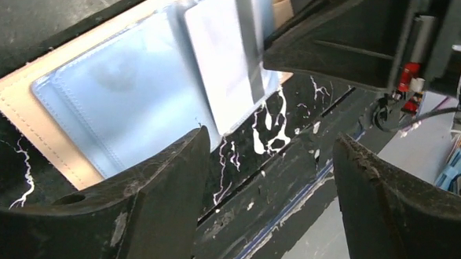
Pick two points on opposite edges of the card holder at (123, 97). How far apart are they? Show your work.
Actual size ≈ 7.1 cm
Edge pixels: (63, 129), (198, 75)
Apparent size = √((198 - 63)² + (129 - 75)²) = 145 px
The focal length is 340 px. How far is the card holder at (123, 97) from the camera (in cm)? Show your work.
Depth = focal length × actual size / apparent size = 340 × 7.1 / 145 = 16.6 cm
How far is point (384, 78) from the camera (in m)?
0.20
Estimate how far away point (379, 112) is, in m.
0.41
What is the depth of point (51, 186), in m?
0.16
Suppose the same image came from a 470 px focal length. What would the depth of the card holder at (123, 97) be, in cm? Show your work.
Depth = focal length × actual size / apparent size = 470 × 7.1 / 145 = 23.0 cm
